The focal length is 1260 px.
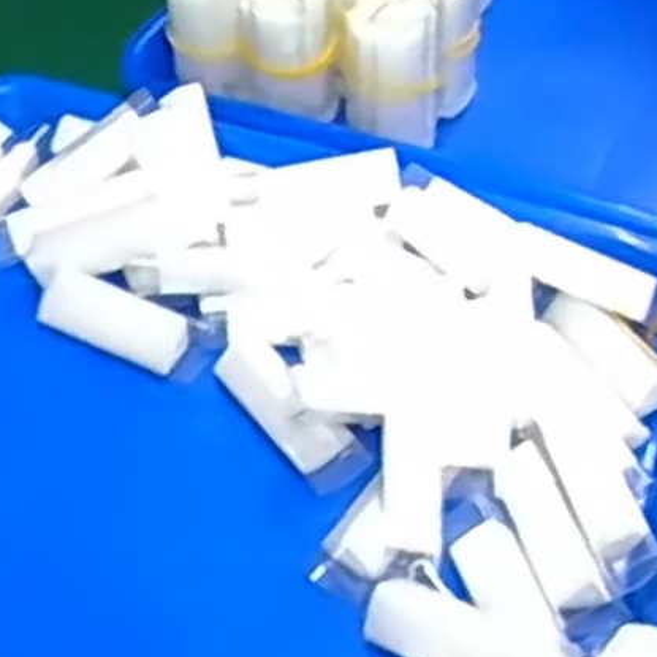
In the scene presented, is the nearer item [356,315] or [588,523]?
[588,523]

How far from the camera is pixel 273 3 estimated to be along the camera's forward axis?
0.49 m

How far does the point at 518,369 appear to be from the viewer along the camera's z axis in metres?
0.43

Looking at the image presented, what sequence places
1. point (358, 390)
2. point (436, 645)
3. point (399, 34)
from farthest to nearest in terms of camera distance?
point (399, 34) → point (358, 390) → point (436, 645)

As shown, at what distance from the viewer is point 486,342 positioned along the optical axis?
437 mm

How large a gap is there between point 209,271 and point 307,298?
1.50 inches

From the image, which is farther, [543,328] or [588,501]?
[543,328]

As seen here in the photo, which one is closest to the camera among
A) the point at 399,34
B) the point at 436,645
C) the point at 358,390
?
the point at 436,645

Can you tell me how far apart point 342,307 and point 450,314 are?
3.8cm

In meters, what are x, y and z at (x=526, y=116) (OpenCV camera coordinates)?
(0.100, -0.107, 0.629)

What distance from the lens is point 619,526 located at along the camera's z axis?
1.269ft

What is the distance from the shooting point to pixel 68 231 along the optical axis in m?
0.47

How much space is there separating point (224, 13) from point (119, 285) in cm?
12.5

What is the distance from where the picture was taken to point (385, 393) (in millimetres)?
431

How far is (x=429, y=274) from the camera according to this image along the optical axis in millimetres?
452

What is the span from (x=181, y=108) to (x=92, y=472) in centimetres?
14.4

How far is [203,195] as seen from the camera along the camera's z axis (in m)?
0.48

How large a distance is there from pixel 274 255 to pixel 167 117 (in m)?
0.07

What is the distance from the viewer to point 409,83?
1.628 ft

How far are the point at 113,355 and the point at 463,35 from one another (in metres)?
0.20

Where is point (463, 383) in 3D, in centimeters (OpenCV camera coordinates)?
(4.5, 1.8, 42.8)

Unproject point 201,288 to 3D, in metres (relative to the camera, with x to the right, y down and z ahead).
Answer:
(-0.046, -0.015, 0.460)

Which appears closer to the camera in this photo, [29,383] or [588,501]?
[588,501]
